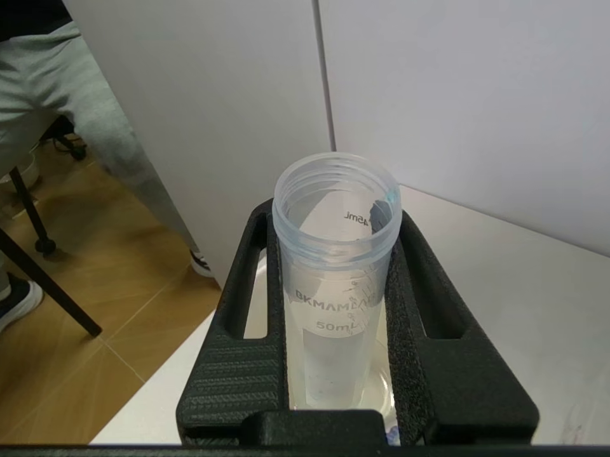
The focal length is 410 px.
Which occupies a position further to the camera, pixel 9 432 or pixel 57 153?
pixel 57 153

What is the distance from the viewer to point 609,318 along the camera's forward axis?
243 mm

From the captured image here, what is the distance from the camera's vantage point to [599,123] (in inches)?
8.54

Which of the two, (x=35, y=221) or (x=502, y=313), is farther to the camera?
(x=35, y=221)

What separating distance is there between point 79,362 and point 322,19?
120.6 centimetres

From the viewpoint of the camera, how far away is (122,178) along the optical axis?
1.017 metres

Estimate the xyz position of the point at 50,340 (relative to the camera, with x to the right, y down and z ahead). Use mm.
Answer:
(-772, 340, 1215)

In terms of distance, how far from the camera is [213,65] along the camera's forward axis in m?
0.412

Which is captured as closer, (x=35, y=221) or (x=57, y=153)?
(x=35, y=221)

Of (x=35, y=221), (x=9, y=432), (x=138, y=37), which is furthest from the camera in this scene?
(x=35, y=221)

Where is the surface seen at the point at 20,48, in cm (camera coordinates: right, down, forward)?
(-72.3, -45.8, 100.9)

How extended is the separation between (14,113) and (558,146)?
123.8cm

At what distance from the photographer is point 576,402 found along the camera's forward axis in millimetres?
216

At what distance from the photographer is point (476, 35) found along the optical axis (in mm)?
224

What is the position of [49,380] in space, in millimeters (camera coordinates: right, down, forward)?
(-717, 427, 1125)

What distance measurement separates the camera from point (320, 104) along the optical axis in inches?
13.55

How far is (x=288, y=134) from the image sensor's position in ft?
1.343

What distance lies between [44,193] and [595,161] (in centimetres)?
199.1

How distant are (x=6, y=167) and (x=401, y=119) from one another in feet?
3.917

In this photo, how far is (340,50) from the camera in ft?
0.955

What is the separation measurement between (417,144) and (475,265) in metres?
0.096

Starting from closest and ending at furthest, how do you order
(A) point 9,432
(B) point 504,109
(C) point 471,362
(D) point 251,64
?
(C) point 471,362
(B) point 504,109
(D) point 251,64
(A) point 9,432

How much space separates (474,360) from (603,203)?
0.229 m
